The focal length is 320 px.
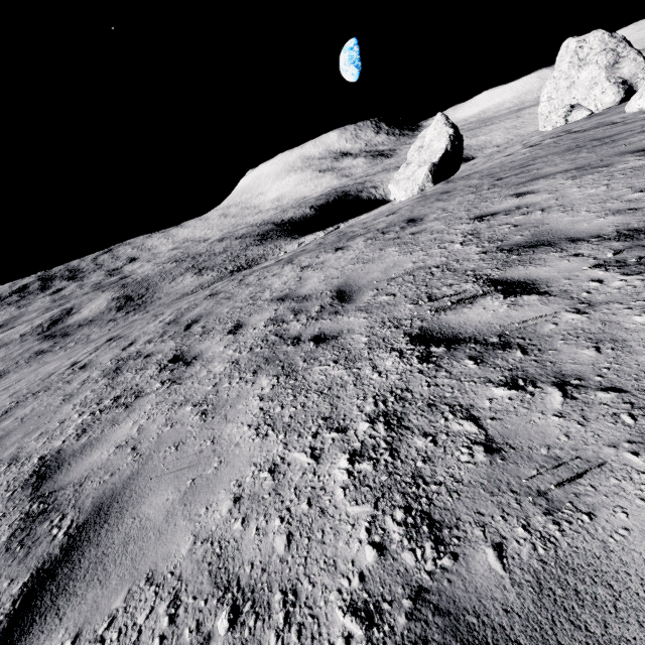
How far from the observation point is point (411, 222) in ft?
25.7

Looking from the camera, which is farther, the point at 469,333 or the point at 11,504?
the point at 11,504

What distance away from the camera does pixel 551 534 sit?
1216 millimetres

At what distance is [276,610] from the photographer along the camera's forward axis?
1.34 metres

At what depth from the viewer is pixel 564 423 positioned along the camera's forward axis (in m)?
1.60

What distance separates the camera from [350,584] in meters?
1.32

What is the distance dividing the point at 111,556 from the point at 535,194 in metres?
7.30

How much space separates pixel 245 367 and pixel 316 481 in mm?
2149

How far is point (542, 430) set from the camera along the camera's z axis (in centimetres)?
162

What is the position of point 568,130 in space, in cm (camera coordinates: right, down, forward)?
(1020, -794, 1334)

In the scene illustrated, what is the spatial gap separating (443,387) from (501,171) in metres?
10.7

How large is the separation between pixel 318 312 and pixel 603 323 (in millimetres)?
3107

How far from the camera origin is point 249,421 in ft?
8.87

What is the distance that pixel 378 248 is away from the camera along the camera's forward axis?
22.2 ft

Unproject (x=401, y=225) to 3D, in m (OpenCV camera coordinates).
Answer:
(1.96, -2.41, 7.98)

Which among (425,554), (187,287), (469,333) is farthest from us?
(187,287)

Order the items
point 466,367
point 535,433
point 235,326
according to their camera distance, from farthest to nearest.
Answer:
point 235,326
point 466,367
point 535,433

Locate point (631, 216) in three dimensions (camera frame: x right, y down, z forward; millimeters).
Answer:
(3343, -1151, 3490)

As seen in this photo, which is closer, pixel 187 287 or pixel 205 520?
pixel 205 520

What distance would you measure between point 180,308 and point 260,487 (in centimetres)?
948

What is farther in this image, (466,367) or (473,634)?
(466,367)

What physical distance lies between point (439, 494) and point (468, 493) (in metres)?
0.12

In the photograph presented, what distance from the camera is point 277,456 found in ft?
7.20
